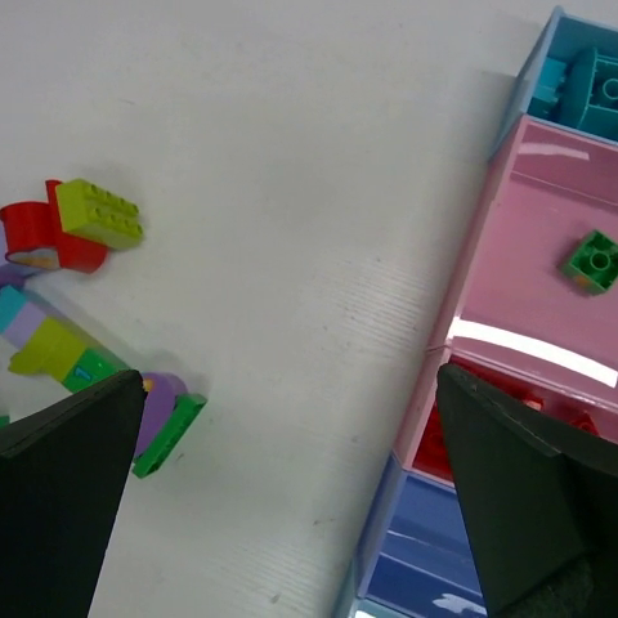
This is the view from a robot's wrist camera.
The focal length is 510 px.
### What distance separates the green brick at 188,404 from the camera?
0.346m

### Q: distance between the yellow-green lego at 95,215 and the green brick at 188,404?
0.138m

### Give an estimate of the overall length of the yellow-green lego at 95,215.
0.064m

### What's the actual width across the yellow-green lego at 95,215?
0.035m

